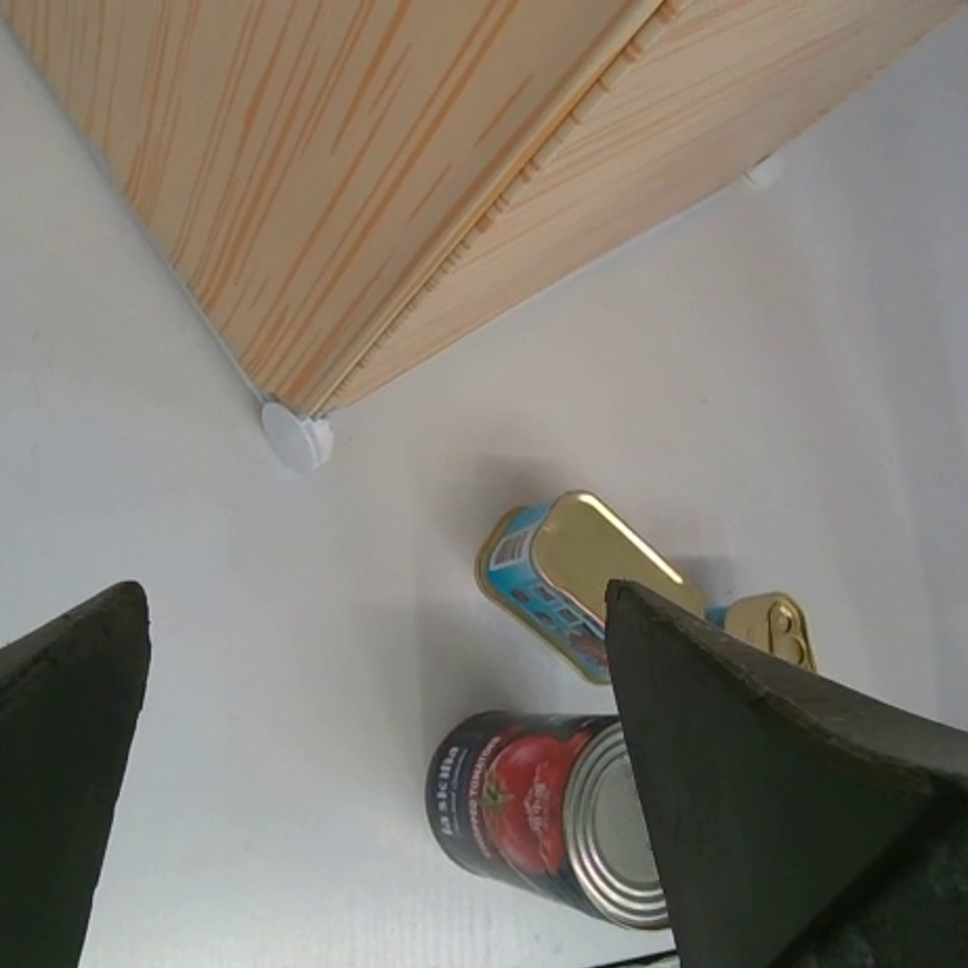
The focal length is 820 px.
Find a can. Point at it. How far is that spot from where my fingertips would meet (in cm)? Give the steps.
Where the fingertips would meet: at (374, 607), depth ~ 14.9 cm
Can: at (532, 792), depth ~ 29.5 cm
Forward = object depth - fingertip depth = 29.5 - 14.9 = 14.6 cm
Right of the fingertips ~ 5.5 cm
Down from the fingertips ~ 8.5 cm
Distance = sqrt(forward**2 + right**2 + down**2) = sqrt(14.6**2 + 5.5**2 + 8.5**2) = 17.8 cm
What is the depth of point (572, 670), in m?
0.413
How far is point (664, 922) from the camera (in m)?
0.280
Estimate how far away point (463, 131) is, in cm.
20.2
